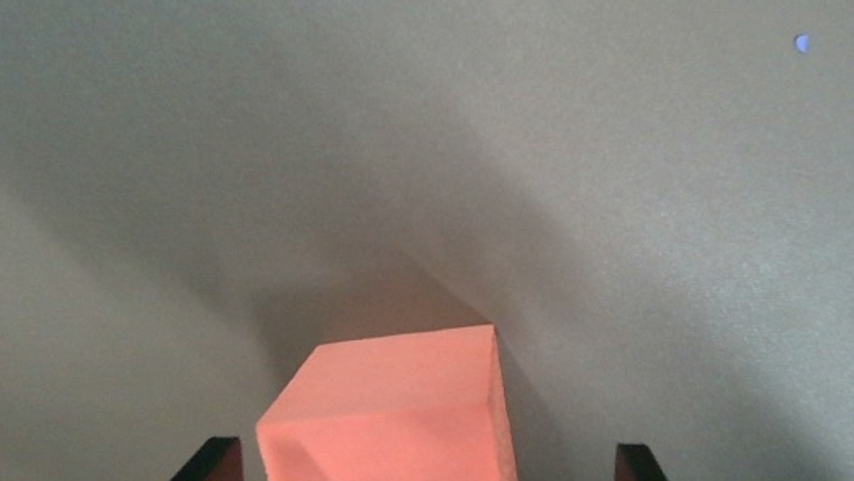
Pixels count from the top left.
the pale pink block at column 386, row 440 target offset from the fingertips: left by 1.1 centimetres, up by 1.1 centimetres and back by 0.3 centimetres
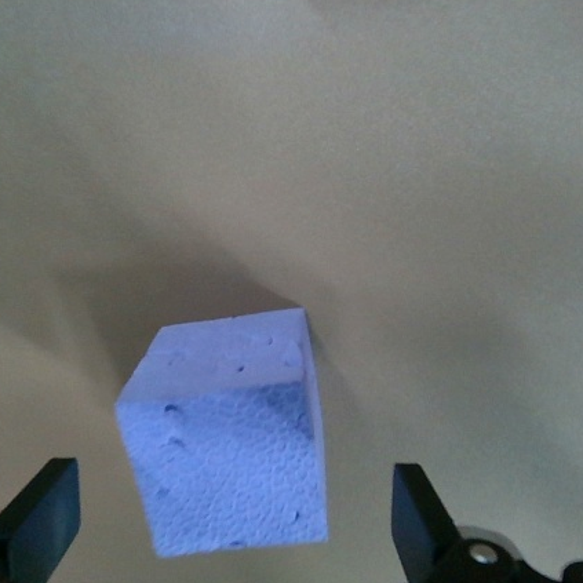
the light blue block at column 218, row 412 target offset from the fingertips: left by 0.5 centimetres, up by 2.7 centimetres and back by 0.6 centimetres
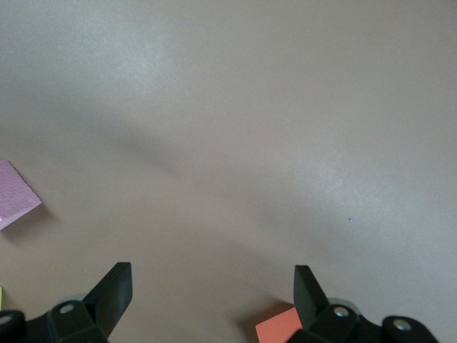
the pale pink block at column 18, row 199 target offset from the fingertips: left by 21.2 centimetres, up by 2.5 centimetres and forward by 12.5 centimetres
